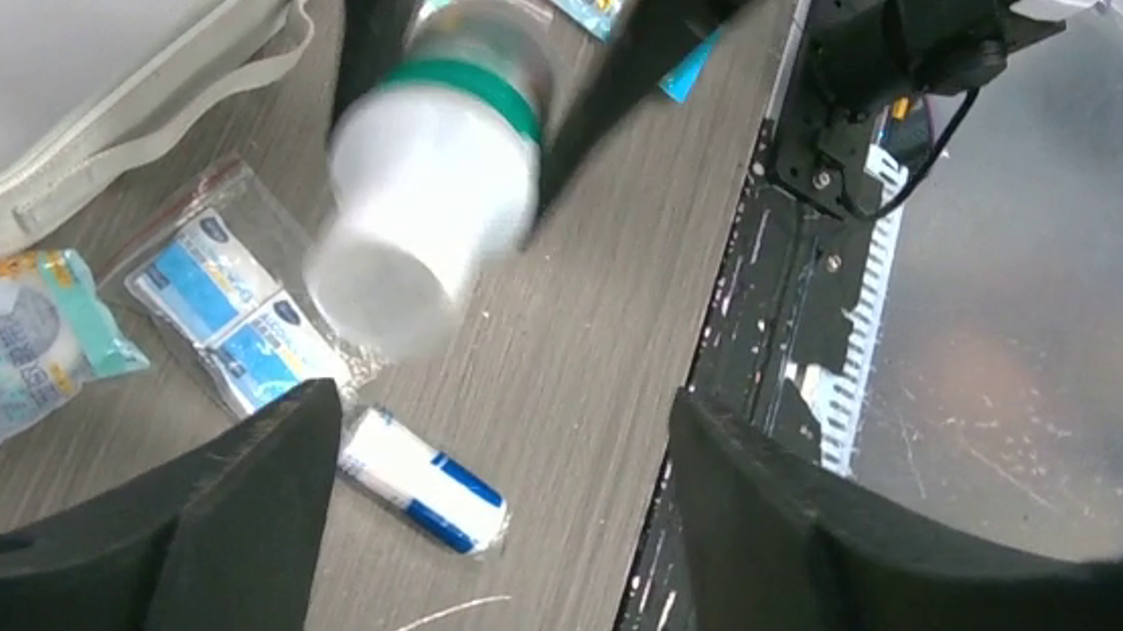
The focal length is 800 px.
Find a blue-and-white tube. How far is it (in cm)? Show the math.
Position in the image: (406, 471)
Endpoints: (406, 511), (446, 455)
Size in pixels = sqrt((446 - 406)^2 + (511 - 455)^2) = 69 px
Real size ≈ 3.1 cm
Depth = focal length * real size / size in pixels = 800 * 3.1 / 69 = 35.9 cm
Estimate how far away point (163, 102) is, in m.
0.307
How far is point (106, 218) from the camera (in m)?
0.350
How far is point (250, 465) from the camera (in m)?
0.099
